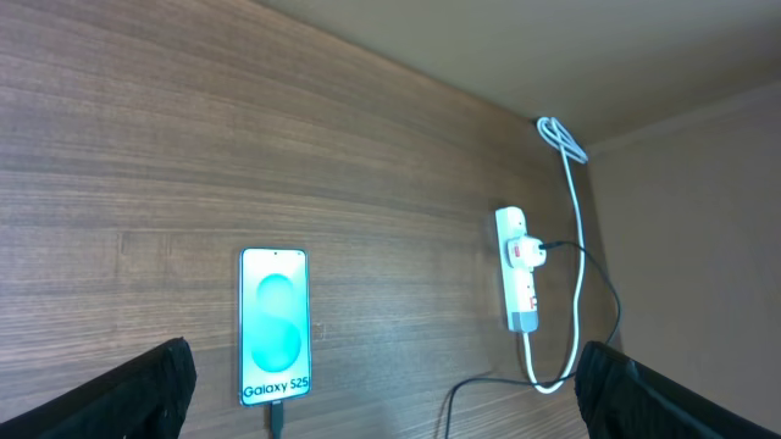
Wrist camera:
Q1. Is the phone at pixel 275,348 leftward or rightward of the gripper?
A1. Left.

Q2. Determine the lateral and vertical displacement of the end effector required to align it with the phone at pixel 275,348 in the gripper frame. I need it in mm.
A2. Left 112 millimetres / down 205 millimetres.

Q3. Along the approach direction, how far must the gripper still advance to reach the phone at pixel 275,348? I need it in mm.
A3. About 216 millimetres.

